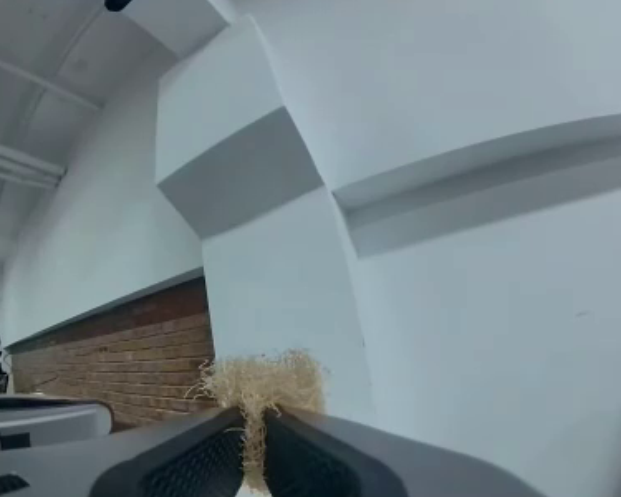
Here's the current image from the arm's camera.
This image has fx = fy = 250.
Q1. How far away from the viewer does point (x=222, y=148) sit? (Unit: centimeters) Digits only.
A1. 55.1

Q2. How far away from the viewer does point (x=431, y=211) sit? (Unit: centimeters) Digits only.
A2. 69.2

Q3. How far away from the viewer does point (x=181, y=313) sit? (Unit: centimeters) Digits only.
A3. 90.7

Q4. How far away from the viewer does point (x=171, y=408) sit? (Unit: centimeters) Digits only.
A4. 83.2

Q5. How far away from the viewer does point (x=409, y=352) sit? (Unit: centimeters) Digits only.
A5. 62.8

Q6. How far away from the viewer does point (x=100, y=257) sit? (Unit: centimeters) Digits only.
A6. 100.3

